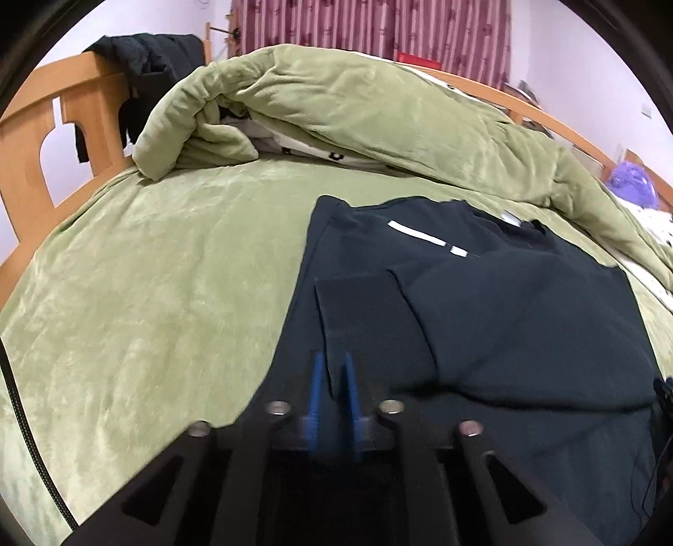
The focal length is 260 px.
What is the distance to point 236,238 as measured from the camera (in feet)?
0.844

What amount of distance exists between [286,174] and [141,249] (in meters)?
0.254

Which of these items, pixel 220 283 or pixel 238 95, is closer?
pixel 220 283

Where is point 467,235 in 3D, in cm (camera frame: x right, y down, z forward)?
(15.5, -6.5, 26.4)

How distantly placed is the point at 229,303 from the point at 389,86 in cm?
50.1

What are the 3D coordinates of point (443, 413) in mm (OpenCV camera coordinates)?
(65, 71, 130)

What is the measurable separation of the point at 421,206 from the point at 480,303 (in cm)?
19.3

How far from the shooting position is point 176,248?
24.5cm

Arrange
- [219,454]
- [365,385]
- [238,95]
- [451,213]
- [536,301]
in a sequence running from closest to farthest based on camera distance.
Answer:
[219,454], [365,385], [536,301], [451,213], [238,95]

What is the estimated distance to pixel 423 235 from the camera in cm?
23.7

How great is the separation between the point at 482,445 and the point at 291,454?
57 millimetres

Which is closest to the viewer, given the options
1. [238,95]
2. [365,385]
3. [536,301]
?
[365,385]

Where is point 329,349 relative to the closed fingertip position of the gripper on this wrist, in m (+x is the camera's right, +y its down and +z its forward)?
(-0.002, -0.002, 0.015)

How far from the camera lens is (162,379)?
0.143 meters

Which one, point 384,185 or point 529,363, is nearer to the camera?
point 529,363

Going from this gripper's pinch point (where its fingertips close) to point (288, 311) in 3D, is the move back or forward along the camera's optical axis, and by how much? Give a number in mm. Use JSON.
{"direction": "forward", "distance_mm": 47}

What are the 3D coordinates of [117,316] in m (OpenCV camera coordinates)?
(-0.198, 0.022, 0.176)

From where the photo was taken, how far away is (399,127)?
386 mm

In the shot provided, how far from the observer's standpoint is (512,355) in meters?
0.146

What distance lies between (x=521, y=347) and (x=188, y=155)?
0.622m

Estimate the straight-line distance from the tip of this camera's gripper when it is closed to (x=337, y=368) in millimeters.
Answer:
9

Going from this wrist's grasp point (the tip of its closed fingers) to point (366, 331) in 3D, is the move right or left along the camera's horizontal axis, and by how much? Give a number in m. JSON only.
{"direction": "right", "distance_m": 0.020}

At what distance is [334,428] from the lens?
0.384 feet

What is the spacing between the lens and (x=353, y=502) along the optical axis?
0.093 meters

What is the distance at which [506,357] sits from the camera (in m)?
0.145

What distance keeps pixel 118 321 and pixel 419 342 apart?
0.243 metres

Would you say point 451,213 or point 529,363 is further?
point 451,213
